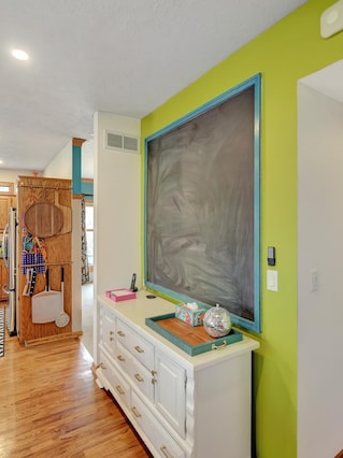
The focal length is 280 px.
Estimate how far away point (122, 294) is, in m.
2.656
